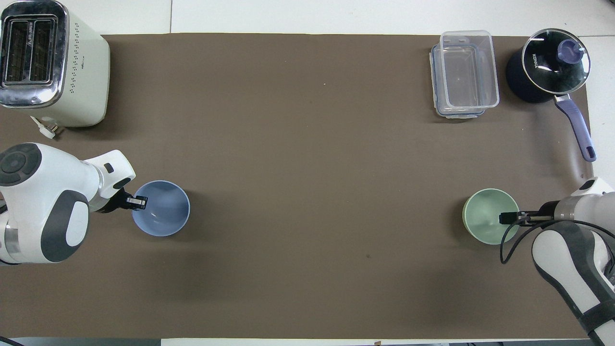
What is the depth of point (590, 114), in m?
0.871
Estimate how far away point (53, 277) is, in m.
0.825
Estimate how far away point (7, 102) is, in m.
0.702
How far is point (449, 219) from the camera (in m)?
0.844
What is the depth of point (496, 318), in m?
0.815
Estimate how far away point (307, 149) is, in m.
0.871
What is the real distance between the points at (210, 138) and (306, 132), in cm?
25.4
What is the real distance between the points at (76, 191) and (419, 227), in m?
0.736
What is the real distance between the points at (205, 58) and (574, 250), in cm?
89.1
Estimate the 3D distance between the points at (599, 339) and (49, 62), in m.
1.089
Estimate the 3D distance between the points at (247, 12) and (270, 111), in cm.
29.0
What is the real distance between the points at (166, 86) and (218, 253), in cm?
46.5
